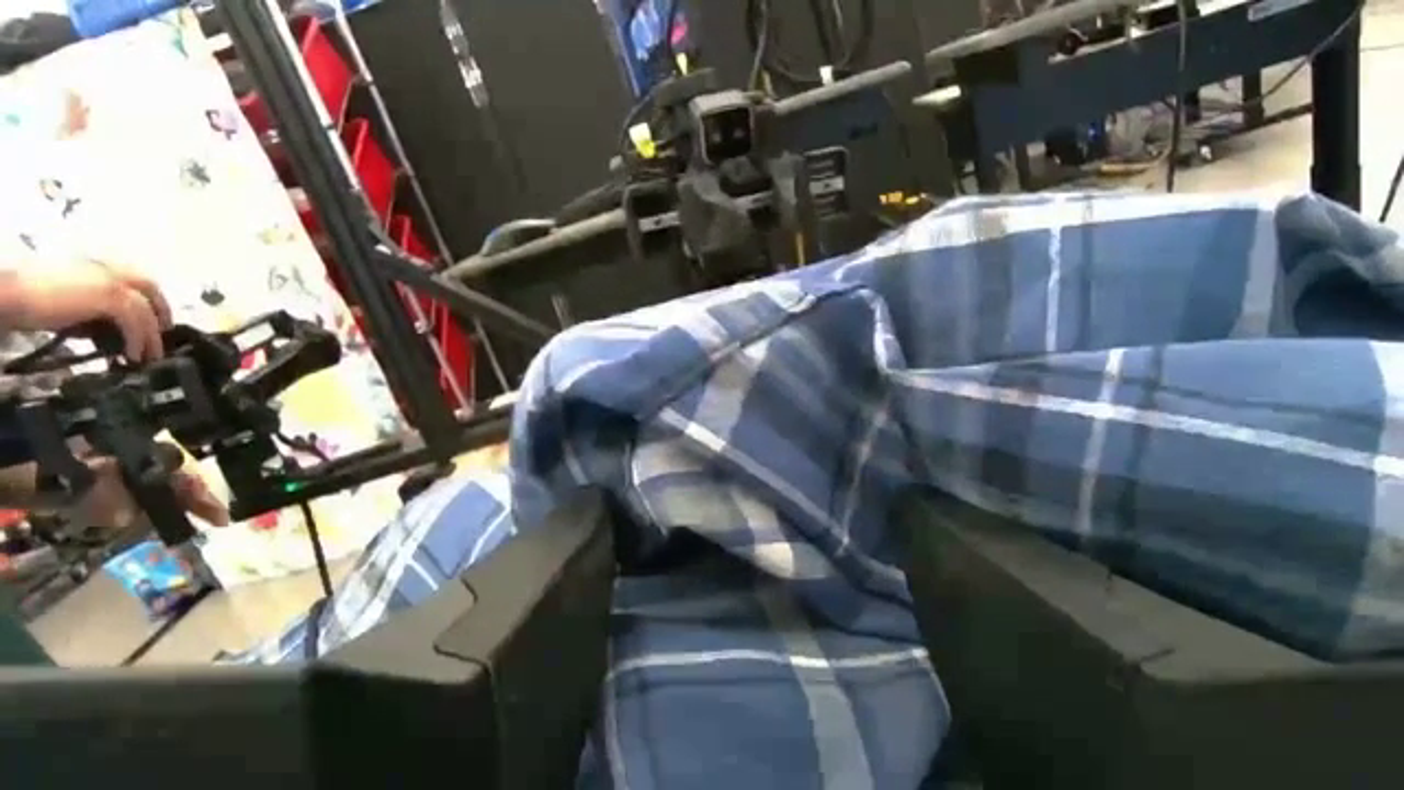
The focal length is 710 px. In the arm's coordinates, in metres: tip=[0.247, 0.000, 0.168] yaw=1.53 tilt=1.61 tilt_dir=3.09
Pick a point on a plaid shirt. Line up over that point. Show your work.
Plaid shirt: pixel (755, 593)
Where the gripper would land: (763, 514)
Gap right in the image ≈ -0.004 m
Gap up in the image ≈ -0.009 m
Image right, in the arm's axes = (cos(yaw), sin(yaw)) = (cos(1.53), sin(1.53)) = (0.041, 0.999)
Image up, in the arm's axes = (-sin(yaw), cos(yaw)) = (-0.999, 0.041)
Move = gap right * image right + gap up * image up = -0.004 * (0.041, 0.999) + (-0.009) * (-0.999, 0.041) = (0.009, -0.004) m
Target = tip + move = (0.247, 0.000) + (0.009, -0.004) = (0.256, -0.004) m
Distance to move = sqrt(0.009^2 + (-0.004)^2) = 0.010 m
Lined up before the move (within 0.02 m)? 0.010 < 0.02, so yes
